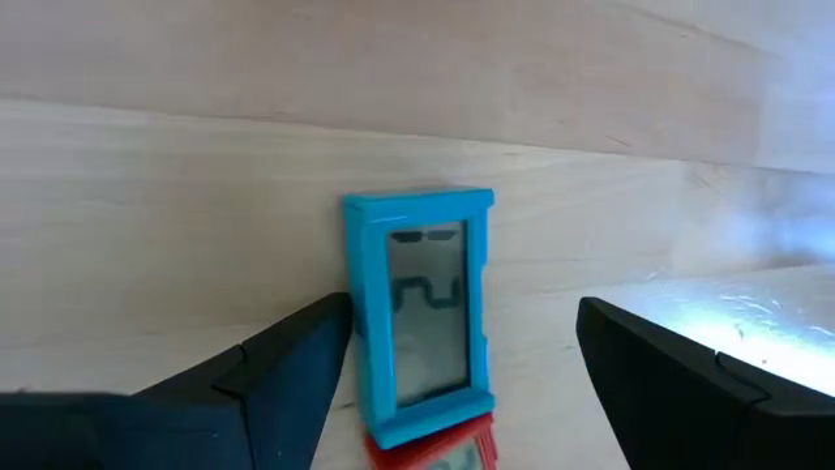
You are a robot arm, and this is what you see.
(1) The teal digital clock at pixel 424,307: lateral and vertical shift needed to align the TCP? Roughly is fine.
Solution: Shift it 9 mm to the left and 6 mm up.
